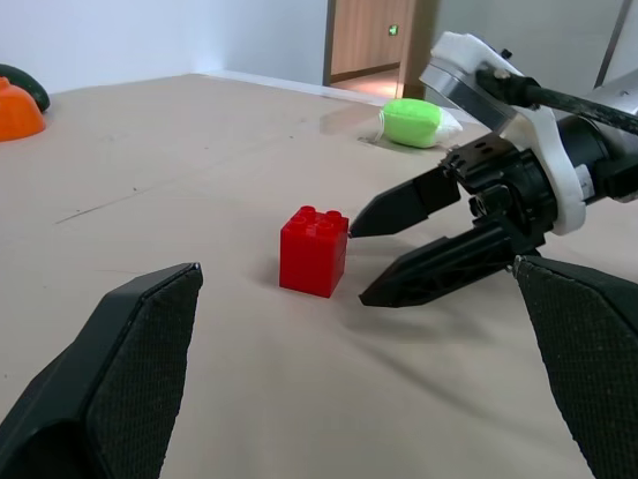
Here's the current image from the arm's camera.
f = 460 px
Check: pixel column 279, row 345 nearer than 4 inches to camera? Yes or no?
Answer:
No.
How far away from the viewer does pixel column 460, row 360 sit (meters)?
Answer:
0.212 meters.
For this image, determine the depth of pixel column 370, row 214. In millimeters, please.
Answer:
286 millimeters.
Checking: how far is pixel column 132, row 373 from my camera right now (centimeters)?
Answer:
6.7 centimeters.
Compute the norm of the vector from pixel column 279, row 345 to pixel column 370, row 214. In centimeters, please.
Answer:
11.0 centimeters.
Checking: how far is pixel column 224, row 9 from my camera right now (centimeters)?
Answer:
87.3 centimeters.
